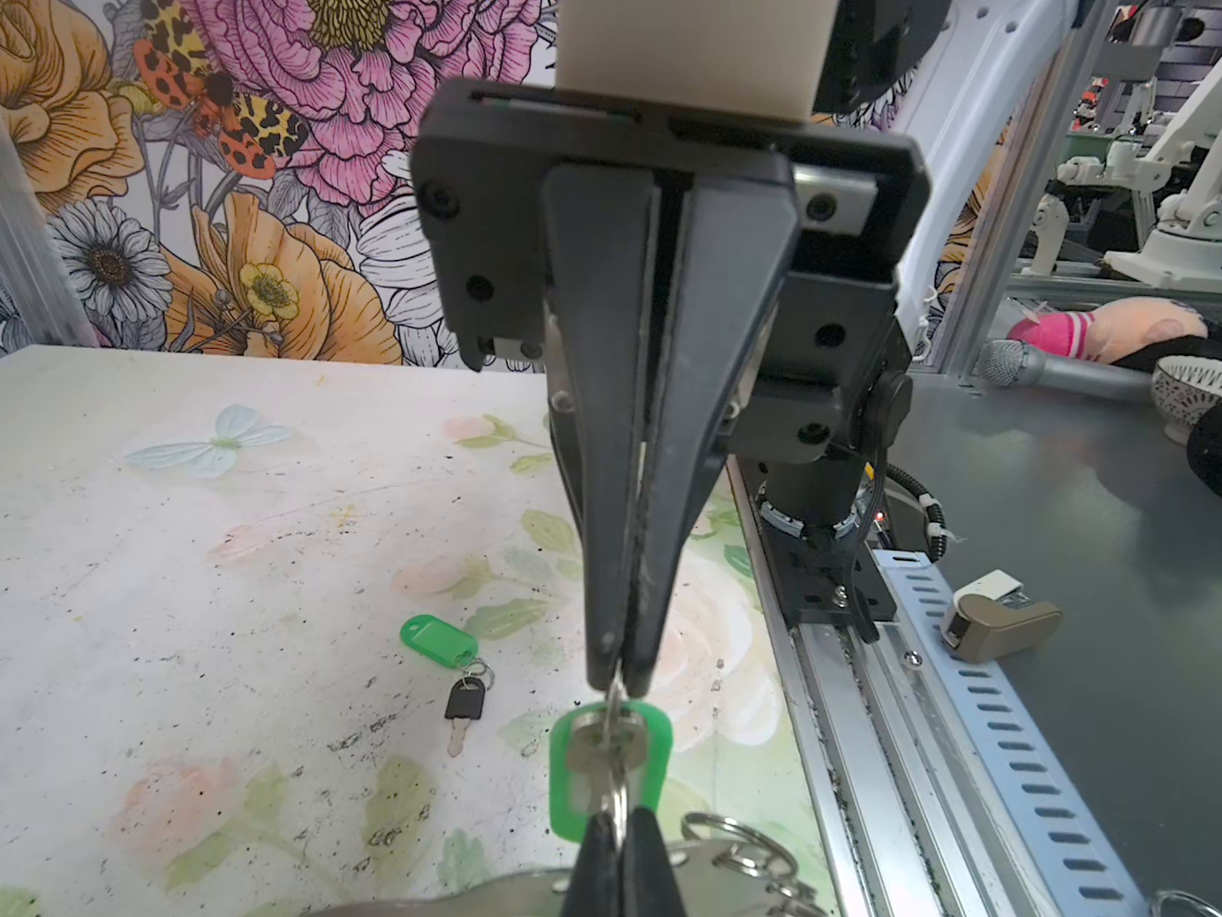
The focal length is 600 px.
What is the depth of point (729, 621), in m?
0.363
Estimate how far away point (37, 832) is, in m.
0.247
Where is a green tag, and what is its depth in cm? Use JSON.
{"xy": [429, 634], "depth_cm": 33.9}
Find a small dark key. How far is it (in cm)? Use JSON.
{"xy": [464, 704], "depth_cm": 30.4}
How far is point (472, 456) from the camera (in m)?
0.499
